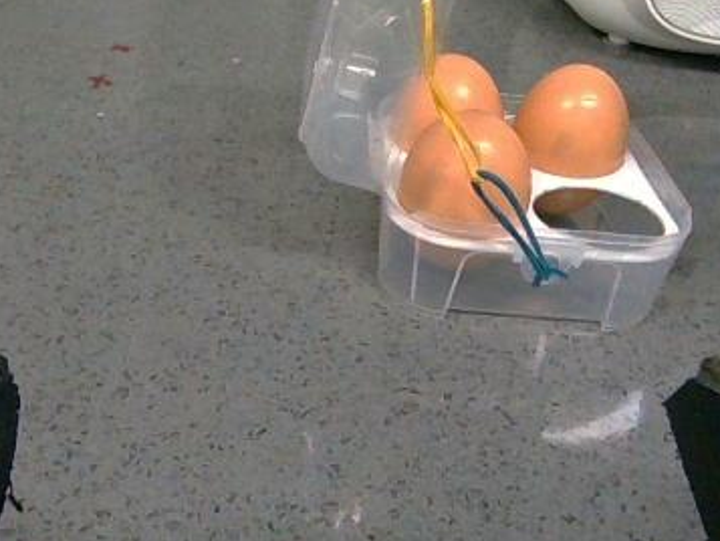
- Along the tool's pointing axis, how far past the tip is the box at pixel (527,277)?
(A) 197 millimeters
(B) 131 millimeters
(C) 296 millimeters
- B
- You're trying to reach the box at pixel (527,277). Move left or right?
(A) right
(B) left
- A
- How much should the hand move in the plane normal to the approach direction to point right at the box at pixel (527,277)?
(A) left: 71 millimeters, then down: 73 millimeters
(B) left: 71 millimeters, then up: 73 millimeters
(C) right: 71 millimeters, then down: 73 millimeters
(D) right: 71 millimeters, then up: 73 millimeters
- C
